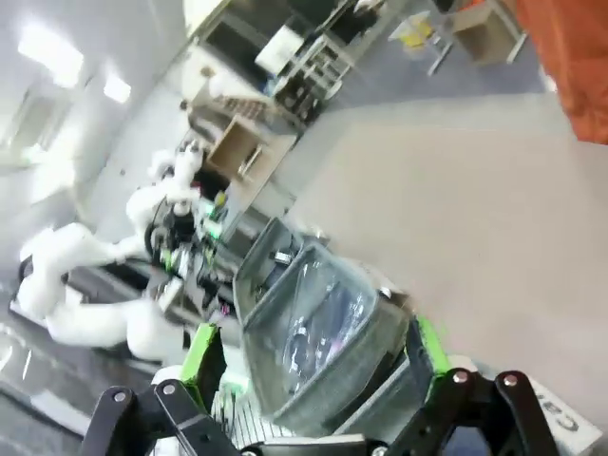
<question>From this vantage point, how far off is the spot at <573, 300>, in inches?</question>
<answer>Around 10.7 in.</answer>
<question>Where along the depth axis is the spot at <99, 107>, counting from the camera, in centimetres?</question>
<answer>Approximately 334.1 cm.</answer>
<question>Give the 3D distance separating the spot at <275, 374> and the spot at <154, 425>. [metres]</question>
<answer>Straight line: 0.492 m.</answer>
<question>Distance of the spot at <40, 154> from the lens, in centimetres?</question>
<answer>257.1 cm or so.</answer>
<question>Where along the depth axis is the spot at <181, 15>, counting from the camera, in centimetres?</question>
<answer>Roughly 372.4 cm.</answer>
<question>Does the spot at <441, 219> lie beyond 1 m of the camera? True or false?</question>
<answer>false</answer>
